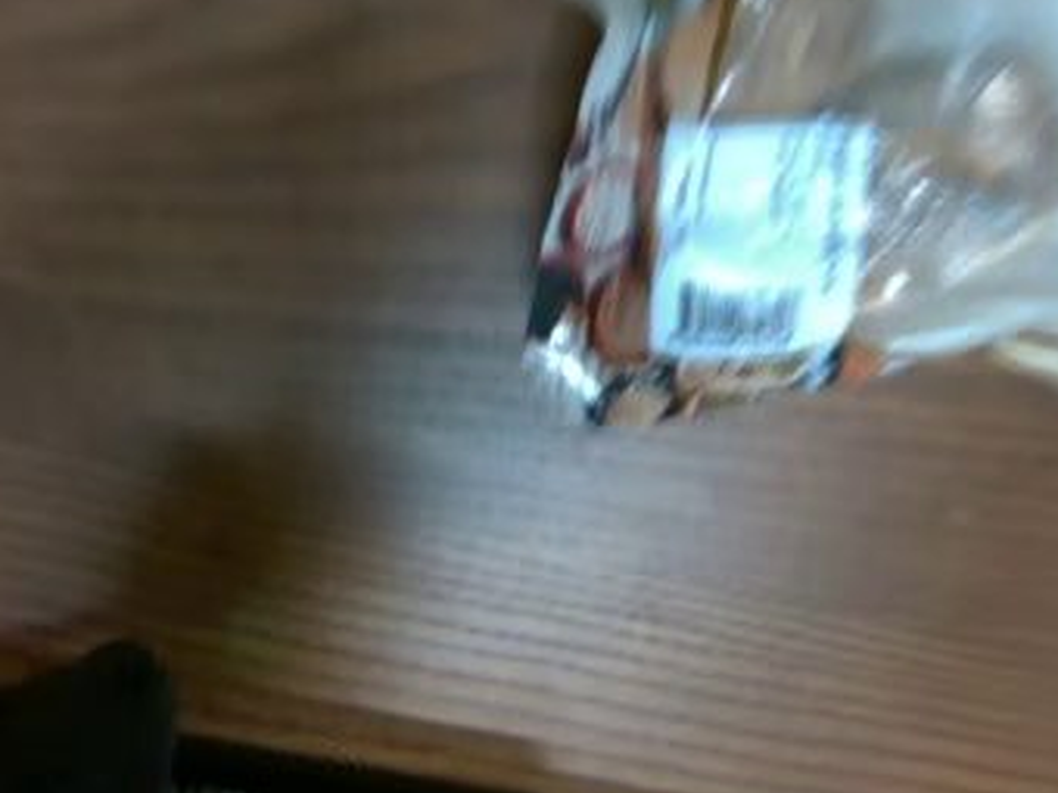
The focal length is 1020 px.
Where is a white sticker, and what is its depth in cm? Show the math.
Location: (760, 209)
Opposite edges: (754, 355), (768, 122)
Span in pixels = sqrt((768 - 754)**2 + (355 - 122)**2) = 233 px
True span ~ 4.5 cm
Distance from the camera = focal length * true span / span in pixels = 1020 * 4.5 / 233 = 19.7 cm
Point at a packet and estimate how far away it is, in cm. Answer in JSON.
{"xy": [1031, 17], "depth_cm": 18.2}
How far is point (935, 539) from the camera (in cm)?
25.9
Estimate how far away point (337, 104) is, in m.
0.21
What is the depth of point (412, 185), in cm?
21.7
